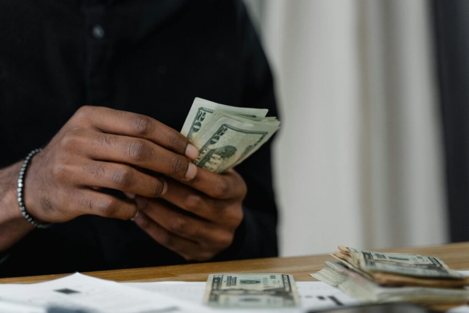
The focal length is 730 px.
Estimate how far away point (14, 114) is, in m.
0.81
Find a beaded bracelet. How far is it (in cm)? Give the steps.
Position in the image: (21, 193)
Opposite edges: (24, 158), (32, 225)
Size in pixels = √((32 − 24)² + (225 − 158)²) = 67 px
True size ≈ 6.0 cm
Distance = focal length × true size / size in pixels = 730 × 6.0 / 67 = 65.4 cm
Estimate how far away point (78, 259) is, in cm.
81.0
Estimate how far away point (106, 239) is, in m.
0.82
